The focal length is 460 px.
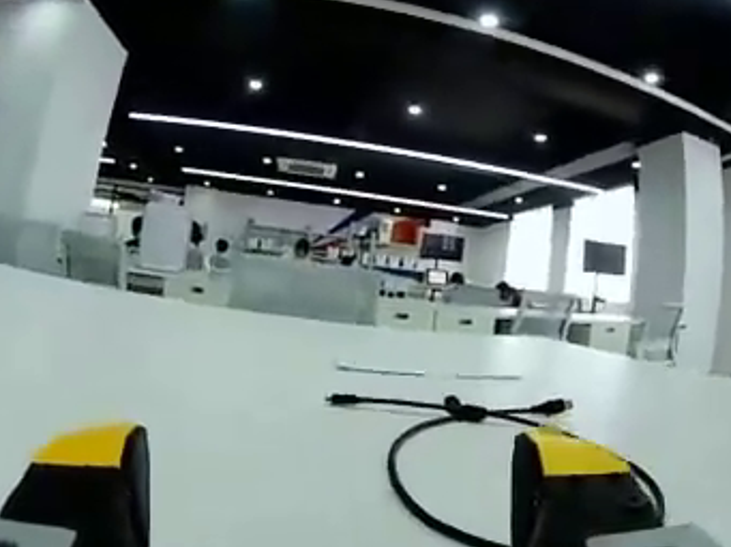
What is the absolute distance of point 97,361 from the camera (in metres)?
0.439

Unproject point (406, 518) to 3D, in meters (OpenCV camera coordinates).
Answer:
(0.027, 0.145, 0.239)

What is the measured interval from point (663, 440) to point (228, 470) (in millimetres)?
405

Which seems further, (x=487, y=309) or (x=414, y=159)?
(x=414, y=159)

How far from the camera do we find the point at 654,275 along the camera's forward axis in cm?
395.7

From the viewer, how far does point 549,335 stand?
9.458 feet

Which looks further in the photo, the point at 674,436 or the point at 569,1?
the point at 569,1

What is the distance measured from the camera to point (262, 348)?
2.367ft

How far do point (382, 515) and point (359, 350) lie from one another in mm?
598

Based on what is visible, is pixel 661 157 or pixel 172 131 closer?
pixel 661 157

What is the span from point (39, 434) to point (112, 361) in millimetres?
238

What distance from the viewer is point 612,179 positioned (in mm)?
5678

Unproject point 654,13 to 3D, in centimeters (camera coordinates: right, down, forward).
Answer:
(226.7, -183.5, 248.1)

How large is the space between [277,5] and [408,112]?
211.9 centimetres

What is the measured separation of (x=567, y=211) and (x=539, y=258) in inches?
32.43

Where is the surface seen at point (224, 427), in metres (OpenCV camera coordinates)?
(-0.112, 0.129, 0.344)

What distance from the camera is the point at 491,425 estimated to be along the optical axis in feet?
1.442

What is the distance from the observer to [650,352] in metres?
3.043

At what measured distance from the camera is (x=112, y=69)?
3.015 m

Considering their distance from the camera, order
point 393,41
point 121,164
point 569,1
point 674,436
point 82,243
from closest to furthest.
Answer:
point 674,436 → point 82,243 → point 569,1 → point 393,41 → point 121,164

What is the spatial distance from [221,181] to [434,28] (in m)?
3.158

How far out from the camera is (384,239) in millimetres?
5464

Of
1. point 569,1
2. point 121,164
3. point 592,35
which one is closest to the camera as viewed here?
point 569,1
